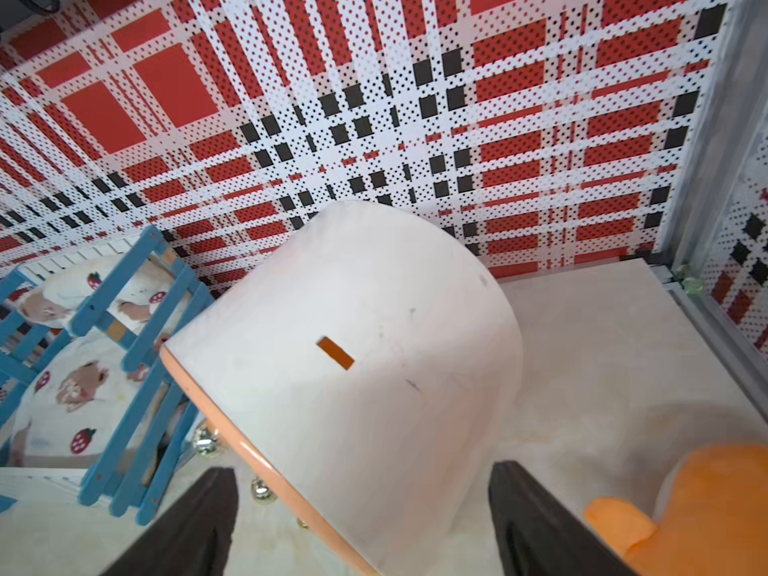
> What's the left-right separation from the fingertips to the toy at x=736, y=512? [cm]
22.7 to the right
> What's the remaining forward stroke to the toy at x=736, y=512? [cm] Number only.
6.8
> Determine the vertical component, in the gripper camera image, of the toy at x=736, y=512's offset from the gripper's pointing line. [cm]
11.2 down
